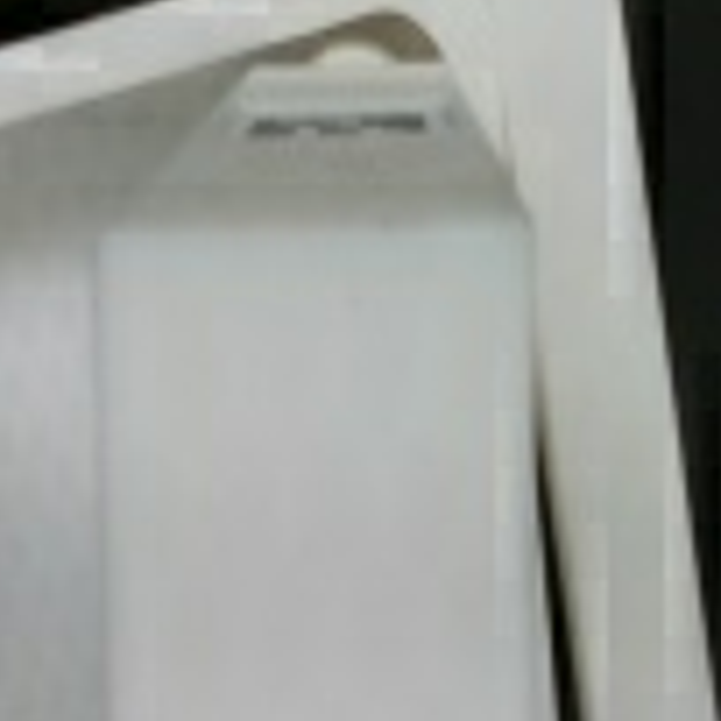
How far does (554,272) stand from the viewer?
0.587 feet

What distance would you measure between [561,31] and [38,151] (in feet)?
0.311

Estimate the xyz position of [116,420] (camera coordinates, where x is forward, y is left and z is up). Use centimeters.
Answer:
(8.2, 1.7, -0.2)

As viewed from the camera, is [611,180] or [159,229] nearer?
[159,229]

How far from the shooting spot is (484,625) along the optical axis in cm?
8.4

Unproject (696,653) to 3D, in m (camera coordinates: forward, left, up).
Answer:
(0.185, -0.057, -0.028)

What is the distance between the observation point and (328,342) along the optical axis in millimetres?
81

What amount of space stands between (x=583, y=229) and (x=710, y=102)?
42 millimetres

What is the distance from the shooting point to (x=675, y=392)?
0.690 ft

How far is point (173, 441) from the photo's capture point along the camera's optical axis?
3.25 inches

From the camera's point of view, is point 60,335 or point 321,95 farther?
point 60,335

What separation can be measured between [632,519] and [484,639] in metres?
0.106

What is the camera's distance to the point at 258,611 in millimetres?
84

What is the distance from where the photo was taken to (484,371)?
8.1 cm

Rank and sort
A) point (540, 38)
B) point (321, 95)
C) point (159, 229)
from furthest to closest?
point (540, 38), point (321, 95), point (159, 229)

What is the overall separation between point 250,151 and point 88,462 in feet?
0.357

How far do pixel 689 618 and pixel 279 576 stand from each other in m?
0.119

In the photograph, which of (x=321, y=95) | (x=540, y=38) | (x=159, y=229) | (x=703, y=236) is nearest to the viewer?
(x=159, y=229)

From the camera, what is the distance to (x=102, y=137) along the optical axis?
0.205 m

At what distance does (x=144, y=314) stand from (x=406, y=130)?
0.046 meters

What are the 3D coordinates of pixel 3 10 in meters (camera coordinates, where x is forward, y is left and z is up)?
(0.195, 0.060, 0.034)

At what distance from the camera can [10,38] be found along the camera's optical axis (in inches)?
7.60

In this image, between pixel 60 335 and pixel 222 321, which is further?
pixel 60 335
